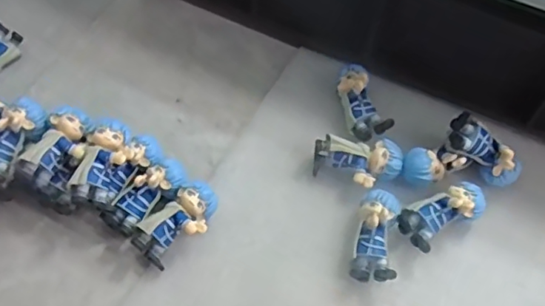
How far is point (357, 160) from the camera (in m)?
0.371
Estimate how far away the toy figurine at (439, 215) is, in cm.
36.3
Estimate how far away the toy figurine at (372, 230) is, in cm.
35.3
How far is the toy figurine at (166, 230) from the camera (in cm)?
35.5
